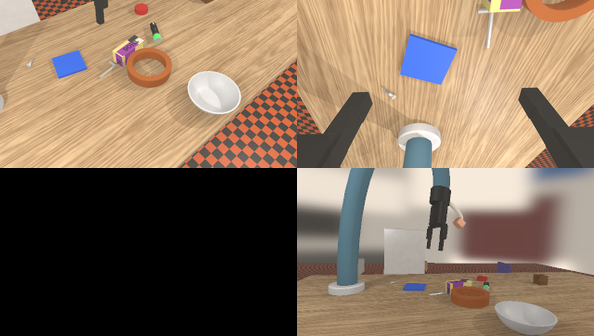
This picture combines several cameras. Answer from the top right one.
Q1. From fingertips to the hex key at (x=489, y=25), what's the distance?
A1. 13.3cm

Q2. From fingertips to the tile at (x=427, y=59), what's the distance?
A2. 12.8cm

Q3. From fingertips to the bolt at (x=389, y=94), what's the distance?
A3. 18.2cm

